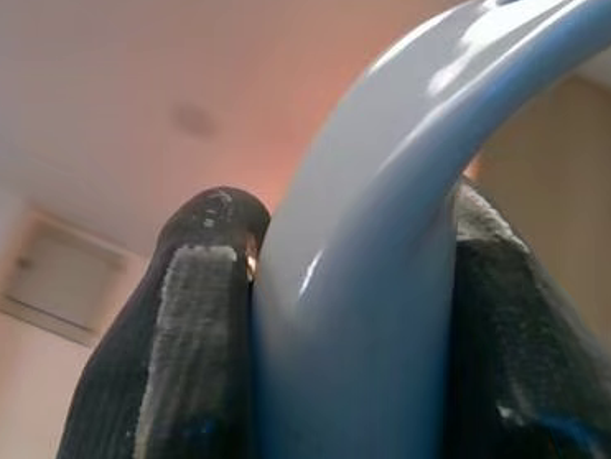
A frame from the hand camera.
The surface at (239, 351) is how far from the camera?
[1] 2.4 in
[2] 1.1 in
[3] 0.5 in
1
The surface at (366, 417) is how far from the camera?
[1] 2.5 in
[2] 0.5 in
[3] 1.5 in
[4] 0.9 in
1
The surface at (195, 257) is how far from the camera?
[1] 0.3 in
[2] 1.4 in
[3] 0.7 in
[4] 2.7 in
4
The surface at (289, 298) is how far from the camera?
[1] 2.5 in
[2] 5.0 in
1
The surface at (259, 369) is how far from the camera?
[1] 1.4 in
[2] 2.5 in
2
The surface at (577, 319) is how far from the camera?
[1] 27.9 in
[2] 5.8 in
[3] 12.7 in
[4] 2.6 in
4
